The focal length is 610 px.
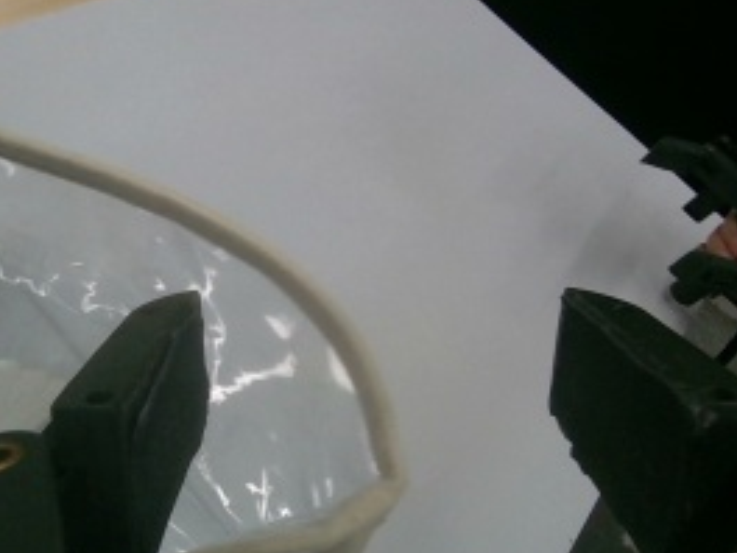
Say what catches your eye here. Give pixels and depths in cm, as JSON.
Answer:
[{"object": "bag", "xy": [6, 308], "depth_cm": 30.3}]

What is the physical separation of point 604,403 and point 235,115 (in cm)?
39.6

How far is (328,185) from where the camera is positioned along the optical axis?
1.446 ft

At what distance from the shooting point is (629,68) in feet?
2.44

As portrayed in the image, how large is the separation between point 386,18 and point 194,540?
47.6 cm

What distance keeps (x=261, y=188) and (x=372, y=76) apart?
0.17 meters

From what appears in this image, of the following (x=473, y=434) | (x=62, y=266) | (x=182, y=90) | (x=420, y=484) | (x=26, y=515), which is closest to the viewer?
(x=26, y=515)

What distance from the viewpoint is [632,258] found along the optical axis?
546mm

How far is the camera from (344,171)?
0.45 metres

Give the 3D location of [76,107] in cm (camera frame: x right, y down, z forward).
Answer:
(-18.9, -11.0, 38.1)

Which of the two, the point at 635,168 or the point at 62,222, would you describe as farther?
the point at 635,168

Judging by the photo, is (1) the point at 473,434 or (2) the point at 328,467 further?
(1) the point at 473,434

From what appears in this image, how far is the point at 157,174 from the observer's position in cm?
38.3

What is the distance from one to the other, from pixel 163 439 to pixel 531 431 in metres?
0.37

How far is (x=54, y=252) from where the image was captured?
32.4 centimetres

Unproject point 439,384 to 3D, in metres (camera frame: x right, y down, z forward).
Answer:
(0.046, 0.070, 0.398)

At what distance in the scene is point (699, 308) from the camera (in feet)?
1.79

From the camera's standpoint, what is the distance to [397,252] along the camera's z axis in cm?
43.7
